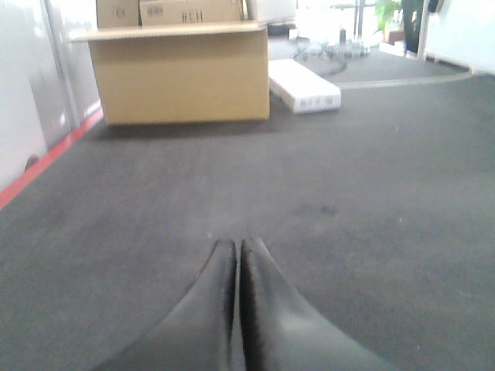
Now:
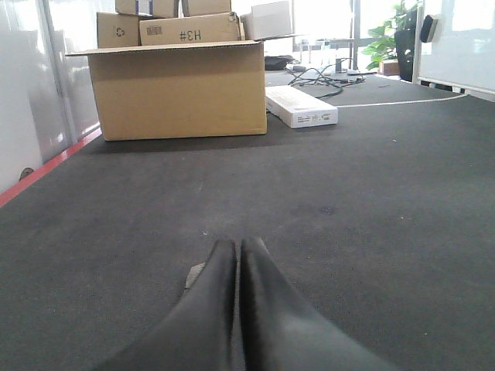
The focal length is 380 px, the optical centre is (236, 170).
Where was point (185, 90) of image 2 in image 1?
[187, 74]
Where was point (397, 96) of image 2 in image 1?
[402, 75]
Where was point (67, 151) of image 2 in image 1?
[71, 137]
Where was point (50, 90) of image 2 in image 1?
[51, 71]
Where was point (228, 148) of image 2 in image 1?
[230, 135]
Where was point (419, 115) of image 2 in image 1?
[423, 99]
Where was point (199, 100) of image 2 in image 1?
[201, 85]
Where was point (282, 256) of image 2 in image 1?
[284, 262]
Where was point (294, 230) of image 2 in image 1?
[295, 232]
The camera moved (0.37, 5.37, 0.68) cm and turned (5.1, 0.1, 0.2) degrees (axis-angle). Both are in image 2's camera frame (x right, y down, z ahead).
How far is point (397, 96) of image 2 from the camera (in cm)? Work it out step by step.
Match in image 1: (402, 75)
Lens distortion: small
With the camera's turn undone = (402, 75) rotated by (-5.1, -0.1, -0.2) degrees = (398, 110)
Shift in y = 110 - 96 = 14 px
Pixels from centre = 110 - 170 = -60 px
Depth = (focal length * move down - pixels from centre * move ahead) / shift = (380 * 5.37 - (-60) * 0.68) / 14 = (2040.6 - (-40.8)) / 14 = 2081.4 / 14 = 148.7 cm
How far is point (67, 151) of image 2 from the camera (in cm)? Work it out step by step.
Match in image 1: (71, 137)
Lens distortion: small
With the camera's turn undone = (71, 137) rotated by (-5.1, -0.1, -0.2) degrees = (71, 171)
Shift in y = 171 - 151 = 20 px
Pixels from centre = 171 - 170 = 1 px
Depth = (focal length * move down - pixels from centre * move ahead) / shift = (380 * 5.37 - 1 * 0.68) / 20 = (2040.6 - 0.68) / 20 = 2039.92 / 20 = 102.0 cm
